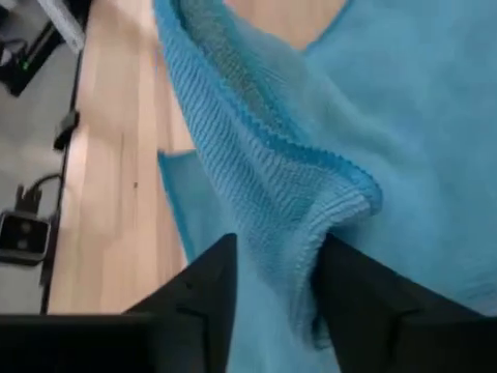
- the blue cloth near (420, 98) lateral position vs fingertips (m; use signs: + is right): 0.067
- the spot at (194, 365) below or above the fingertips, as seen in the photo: below
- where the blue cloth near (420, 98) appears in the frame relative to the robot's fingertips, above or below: above
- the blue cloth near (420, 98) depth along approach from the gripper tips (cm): 5.4
